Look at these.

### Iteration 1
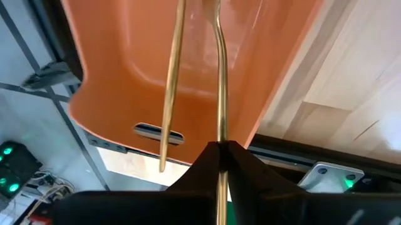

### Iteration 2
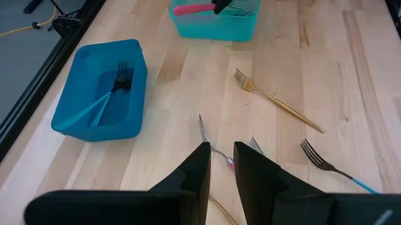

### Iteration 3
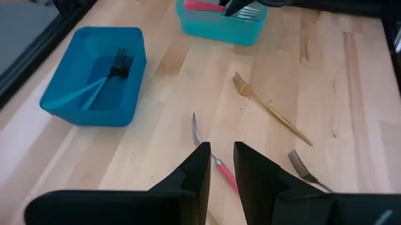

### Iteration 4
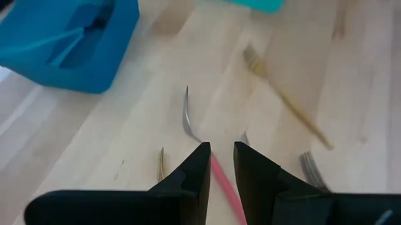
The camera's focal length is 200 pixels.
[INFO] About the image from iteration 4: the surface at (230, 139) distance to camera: 26.0cm

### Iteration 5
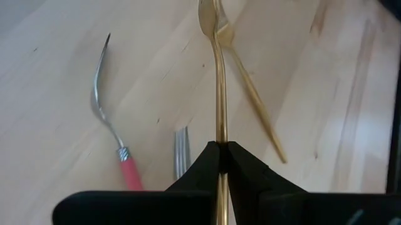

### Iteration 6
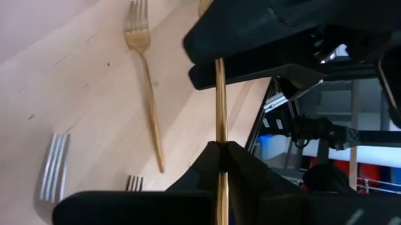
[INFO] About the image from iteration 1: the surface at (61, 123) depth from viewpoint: 198.6cm
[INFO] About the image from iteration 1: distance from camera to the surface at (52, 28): 18.7cm
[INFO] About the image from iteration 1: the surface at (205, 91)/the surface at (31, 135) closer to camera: the surface at (205, 91)
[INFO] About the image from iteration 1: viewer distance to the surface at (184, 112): 20.8cm
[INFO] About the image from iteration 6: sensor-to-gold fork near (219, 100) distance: 10.8cm
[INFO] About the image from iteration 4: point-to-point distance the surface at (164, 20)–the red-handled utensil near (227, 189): 28.4cm
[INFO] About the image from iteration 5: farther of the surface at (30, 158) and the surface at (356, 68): the surface at (356, 68)
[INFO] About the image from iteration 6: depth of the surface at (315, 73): 11.8cm
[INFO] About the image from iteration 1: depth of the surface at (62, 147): 231.5cm
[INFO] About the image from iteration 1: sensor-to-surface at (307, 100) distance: 19.8cm
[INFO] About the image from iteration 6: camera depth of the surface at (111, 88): 18.7cm
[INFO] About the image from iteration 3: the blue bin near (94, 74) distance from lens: 40.8cm
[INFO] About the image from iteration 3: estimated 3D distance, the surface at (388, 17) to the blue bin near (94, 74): 68.2cm
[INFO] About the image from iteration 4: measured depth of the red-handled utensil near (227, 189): 22.4cm
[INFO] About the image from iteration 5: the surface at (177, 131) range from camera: 17.8cm
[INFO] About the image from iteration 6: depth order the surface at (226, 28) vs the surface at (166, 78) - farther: the surface at (166, 78)
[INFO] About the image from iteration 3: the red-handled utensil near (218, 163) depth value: 30.6cm
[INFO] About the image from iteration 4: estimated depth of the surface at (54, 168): 24.0cm
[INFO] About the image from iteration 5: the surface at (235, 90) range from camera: 21.1cm
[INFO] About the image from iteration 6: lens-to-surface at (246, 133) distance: 41.6cm
